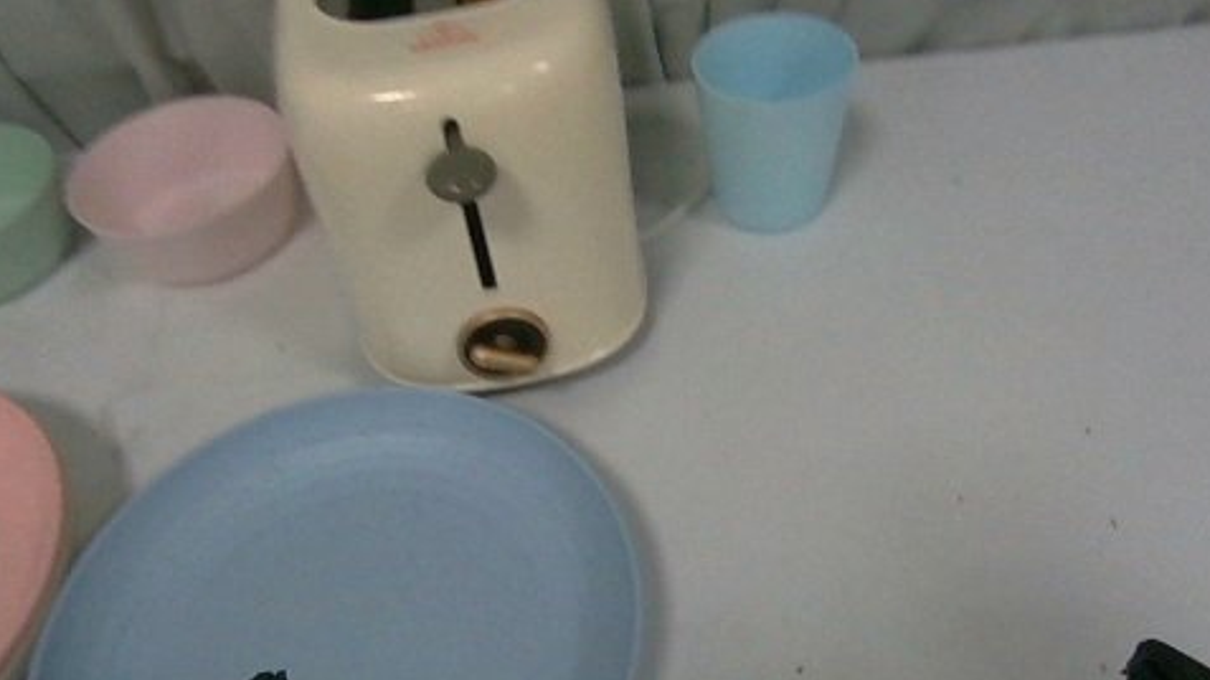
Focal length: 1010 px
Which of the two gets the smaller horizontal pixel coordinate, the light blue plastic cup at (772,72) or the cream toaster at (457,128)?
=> the cream toaster
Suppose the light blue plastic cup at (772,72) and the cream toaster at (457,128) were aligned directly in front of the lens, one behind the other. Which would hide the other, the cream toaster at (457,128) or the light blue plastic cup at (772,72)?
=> the cream toaster
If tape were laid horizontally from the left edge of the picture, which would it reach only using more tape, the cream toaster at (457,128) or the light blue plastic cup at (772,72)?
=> the light blue plastic cup
